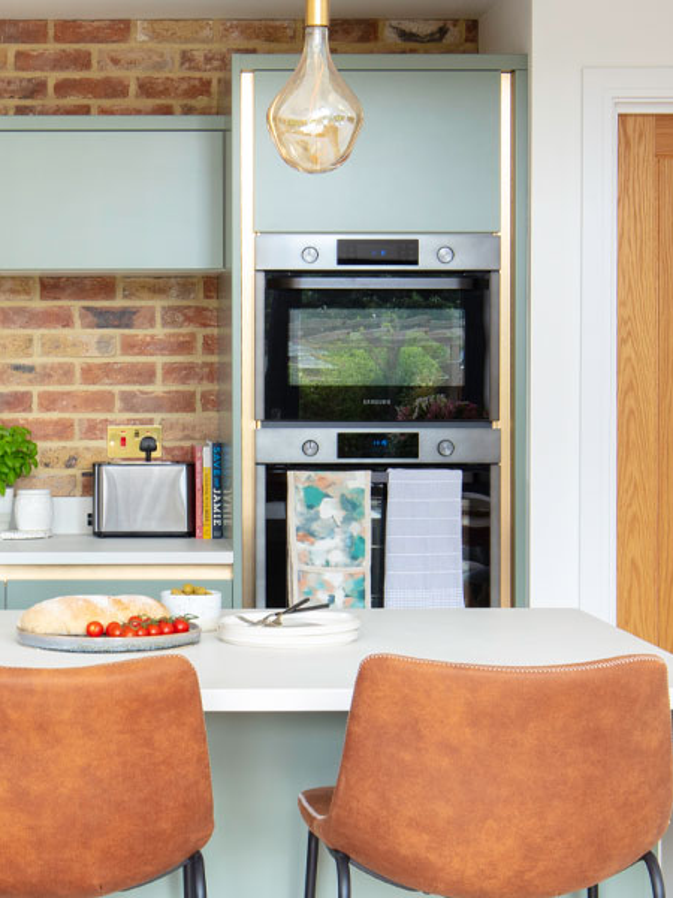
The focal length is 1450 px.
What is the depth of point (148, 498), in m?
3.652
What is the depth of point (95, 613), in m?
2.119
